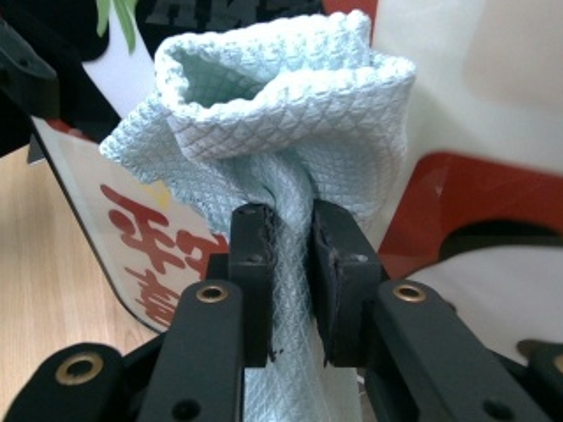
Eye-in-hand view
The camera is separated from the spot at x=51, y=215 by 0.34 metres.
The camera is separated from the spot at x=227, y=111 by 0.08 metres.
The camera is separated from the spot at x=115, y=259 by 0.22 metres.
